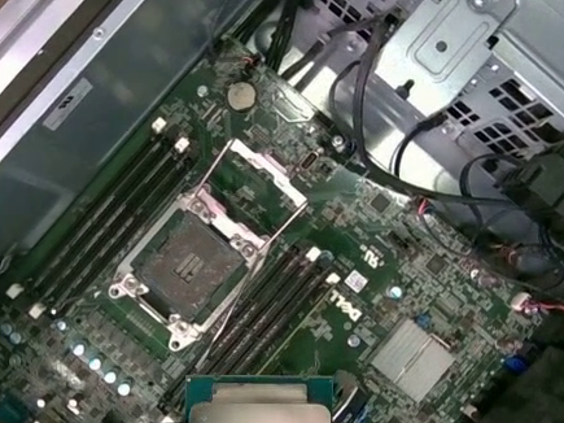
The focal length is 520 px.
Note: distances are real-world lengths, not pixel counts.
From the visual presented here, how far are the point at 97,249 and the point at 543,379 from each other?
0.300 meters

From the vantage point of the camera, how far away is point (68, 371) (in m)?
0.337

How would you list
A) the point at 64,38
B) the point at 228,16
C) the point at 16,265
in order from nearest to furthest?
the point at 64,38, the point at 16,265, the point at 228,16

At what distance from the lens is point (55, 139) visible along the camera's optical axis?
0.857ft

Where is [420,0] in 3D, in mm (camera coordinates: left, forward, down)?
(-78, 308, -120)

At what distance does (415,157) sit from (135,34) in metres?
0.230

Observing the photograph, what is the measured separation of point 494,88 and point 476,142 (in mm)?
73

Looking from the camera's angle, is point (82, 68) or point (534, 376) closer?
point (82, 68)

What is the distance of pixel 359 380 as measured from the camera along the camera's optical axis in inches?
14.21

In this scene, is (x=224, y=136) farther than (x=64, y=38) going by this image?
Yes

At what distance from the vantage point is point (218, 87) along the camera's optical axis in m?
0.367

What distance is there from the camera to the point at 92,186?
1.149 feet

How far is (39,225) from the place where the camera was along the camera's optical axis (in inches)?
13.27

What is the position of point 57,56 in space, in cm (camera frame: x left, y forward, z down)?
(9.2, 20.6, -6.4)

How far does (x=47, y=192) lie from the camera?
0.307 m

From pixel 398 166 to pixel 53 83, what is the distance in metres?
0.248

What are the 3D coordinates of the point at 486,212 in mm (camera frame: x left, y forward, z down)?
(-141, 372, 1)

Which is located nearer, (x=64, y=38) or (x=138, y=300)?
(x=64, y=38)

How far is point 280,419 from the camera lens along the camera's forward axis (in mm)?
150

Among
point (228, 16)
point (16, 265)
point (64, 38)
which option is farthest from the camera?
point (228, 16)

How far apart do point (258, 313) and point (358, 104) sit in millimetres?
151

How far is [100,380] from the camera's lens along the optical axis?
0.339 m

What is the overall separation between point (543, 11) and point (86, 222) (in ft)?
1.010
